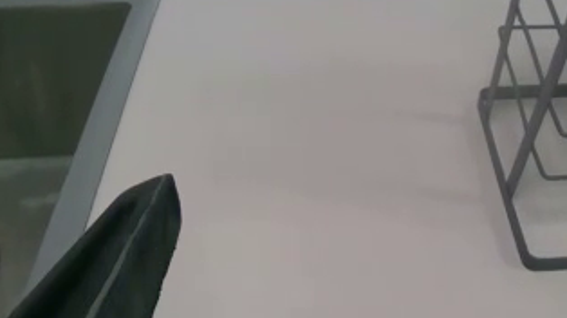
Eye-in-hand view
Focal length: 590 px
In this photo, of the spot at (156, 62) and the spot at (549, 215), the one closer to the camera is the spot at (549, 215).
Comparing the spot at (158, 13) and the spot at (367, 112), the smaller distance from the camera belongs to the spot at (367, 112).
Measured from the camera, the spot at (20, 8) sits behind the spot at (192, 140) by 15 cm.
The Euclidean distance from the spot at (158, 13) to the spot at (549, 215) measures 38 cm.
The direct distance between the spot at (367, 112) and the spot at (192, 140) works out to 13 cm.
The distance between the lens and the spot at (540, 105) is 29 cm.
Straight-line distance, the spot at (540, 105) to the spot at (156, 62): 31 cm.
